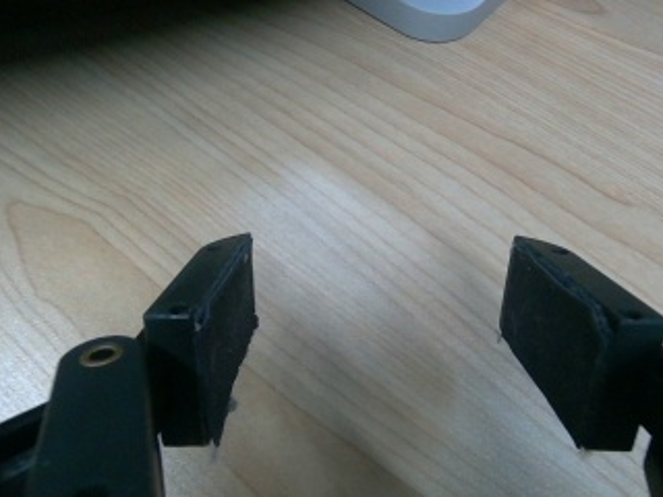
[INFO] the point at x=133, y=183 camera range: 141 mm
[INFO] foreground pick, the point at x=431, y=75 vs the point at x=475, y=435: The point at x=475, y=435
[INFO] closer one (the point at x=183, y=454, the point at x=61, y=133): The point at x=183, y=454
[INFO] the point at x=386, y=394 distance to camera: 116 mm
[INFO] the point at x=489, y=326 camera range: 127 mm
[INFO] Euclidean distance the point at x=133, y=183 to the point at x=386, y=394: 99 mm
